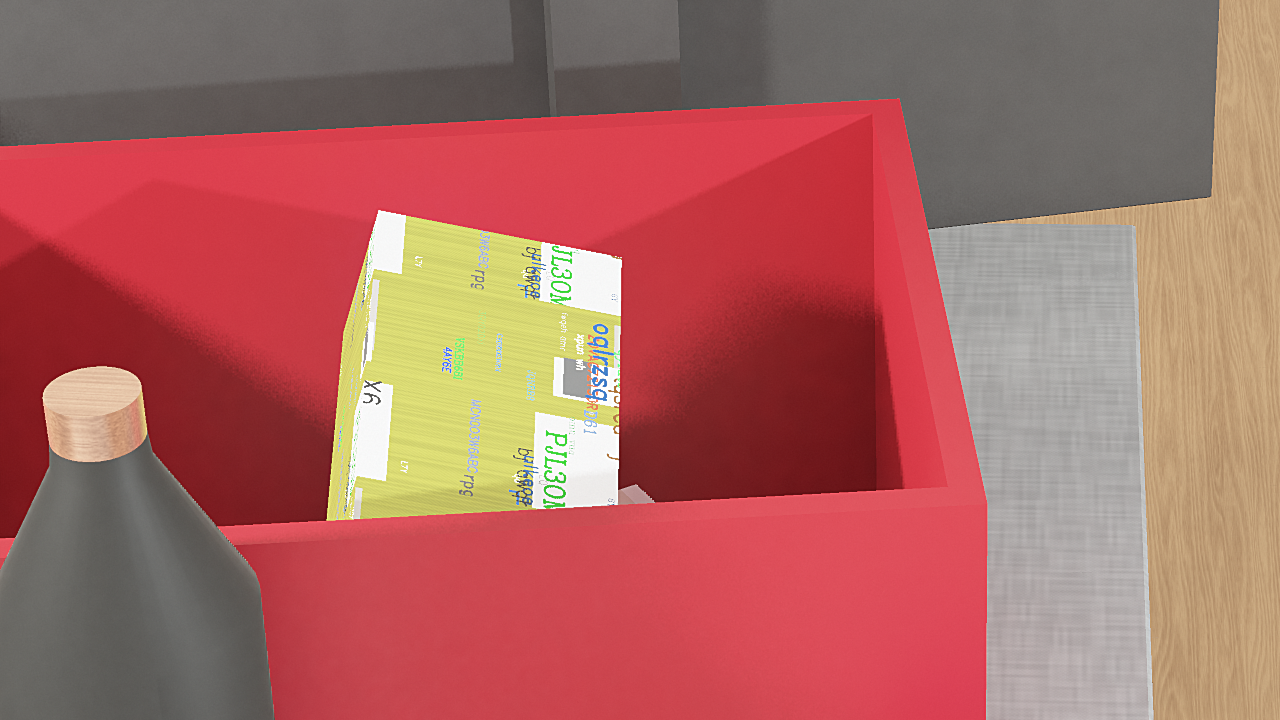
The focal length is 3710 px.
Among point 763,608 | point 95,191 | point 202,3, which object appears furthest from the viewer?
point 202,3

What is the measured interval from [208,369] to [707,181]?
0.722 feet

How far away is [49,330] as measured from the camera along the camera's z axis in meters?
1.508

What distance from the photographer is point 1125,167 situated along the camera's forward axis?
1698 millimetres

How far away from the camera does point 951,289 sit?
1792 mm

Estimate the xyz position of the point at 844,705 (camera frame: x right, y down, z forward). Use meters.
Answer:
(0.070, 0.118, 1.263)

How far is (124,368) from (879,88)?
369 millimetres

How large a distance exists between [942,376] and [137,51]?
45.9 centimetres

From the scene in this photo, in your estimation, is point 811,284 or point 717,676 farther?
point 811,284

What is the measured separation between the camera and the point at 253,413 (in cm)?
153.1

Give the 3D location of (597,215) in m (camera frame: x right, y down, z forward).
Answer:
(-0.017, -0.058, 1.490)

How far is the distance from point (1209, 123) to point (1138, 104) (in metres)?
0.036

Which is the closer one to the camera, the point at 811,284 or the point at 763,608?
the point at 763,608

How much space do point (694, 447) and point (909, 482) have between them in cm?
17.7

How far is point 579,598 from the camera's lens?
123.6 cm

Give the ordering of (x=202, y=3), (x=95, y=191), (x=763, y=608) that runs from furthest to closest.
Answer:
1. (x=202, y=3)
2. (x=95, y=191)
3. (x=763, y=608)

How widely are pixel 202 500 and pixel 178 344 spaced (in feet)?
0.248

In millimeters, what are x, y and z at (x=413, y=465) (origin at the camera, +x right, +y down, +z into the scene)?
(-79, 37, 1295)

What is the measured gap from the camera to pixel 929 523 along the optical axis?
4.024 ft

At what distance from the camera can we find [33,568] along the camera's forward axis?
114.0 centimetres

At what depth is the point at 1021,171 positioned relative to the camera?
5.547 ft

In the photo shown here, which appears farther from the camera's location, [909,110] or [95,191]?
[909,110]

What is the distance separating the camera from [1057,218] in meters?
3.507
